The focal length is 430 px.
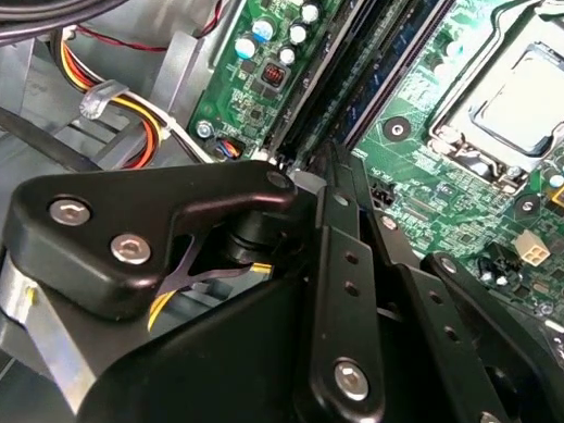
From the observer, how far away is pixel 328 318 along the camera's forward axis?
0.246 feet

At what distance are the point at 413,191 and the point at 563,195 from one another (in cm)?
6.7

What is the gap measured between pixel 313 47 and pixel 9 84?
0.106m

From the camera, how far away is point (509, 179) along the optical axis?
18.7 cm

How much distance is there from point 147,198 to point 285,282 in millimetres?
33

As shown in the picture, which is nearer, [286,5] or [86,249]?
[86,249]

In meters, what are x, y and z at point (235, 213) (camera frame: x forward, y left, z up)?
(0.107, 0.011, 0.000)

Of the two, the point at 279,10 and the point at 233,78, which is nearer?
the point at 279,10

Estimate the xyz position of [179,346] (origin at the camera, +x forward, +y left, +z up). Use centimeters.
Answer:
(6.7, 1.5, -2.0)

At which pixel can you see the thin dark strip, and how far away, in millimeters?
(388, 42), 160 millimeters

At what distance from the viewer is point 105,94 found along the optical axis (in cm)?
16.3

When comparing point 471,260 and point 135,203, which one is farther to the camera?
point 471,260

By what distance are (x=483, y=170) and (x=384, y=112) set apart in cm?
5.3

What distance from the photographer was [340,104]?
0.578 ft

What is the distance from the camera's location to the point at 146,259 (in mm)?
75

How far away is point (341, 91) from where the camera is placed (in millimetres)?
172

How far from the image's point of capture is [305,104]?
17.3cm

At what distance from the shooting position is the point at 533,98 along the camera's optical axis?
0.165 metres
